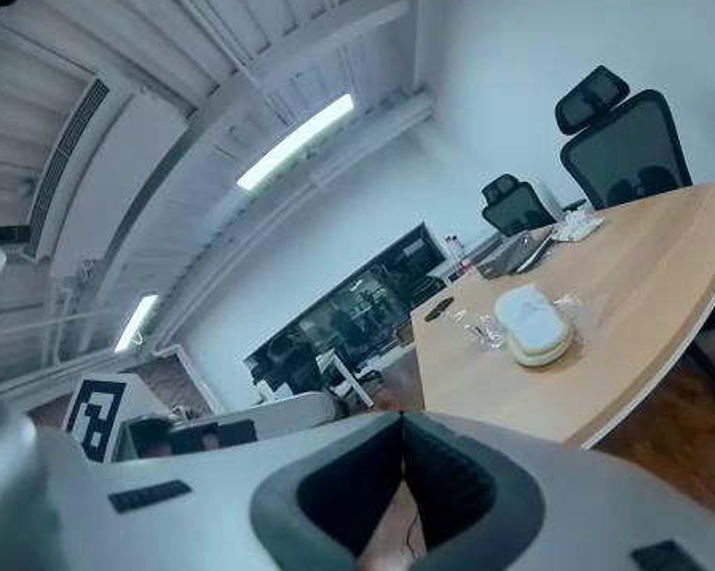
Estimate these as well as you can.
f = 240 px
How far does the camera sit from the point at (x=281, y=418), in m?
0.14 m.

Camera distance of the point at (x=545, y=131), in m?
About 1.29 m from the camera.

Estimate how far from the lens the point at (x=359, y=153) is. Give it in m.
About 2.75 m.

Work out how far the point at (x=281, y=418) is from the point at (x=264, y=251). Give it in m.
Straight line: 3.83 m.

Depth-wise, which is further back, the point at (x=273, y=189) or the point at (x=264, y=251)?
I think the point at (x=264, y=251).

